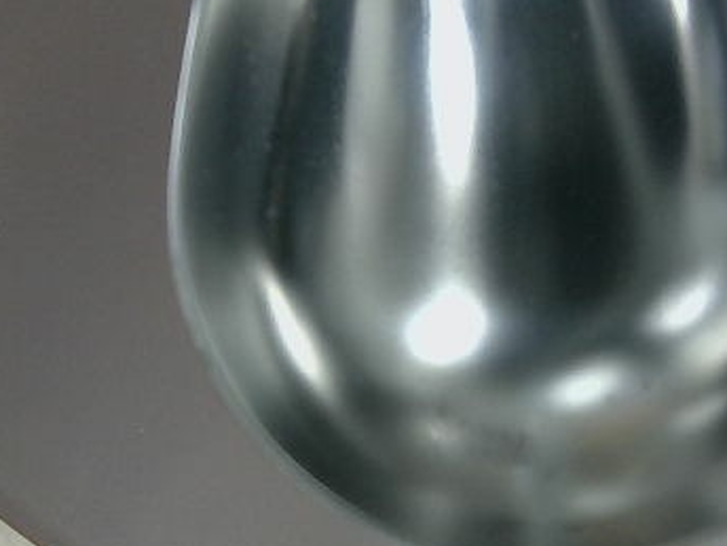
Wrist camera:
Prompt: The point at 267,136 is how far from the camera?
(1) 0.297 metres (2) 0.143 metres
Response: (2)

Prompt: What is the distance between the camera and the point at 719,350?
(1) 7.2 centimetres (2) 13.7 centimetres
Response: (2)

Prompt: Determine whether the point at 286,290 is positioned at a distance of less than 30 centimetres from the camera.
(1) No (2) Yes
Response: (2)

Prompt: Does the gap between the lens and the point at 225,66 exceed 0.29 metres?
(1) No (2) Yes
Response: (1)

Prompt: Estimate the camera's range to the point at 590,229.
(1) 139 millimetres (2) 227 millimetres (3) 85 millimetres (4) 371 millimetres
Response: (1)

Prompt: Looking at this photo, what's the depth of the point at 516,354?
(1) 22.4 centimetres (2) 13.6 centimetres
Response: (2)

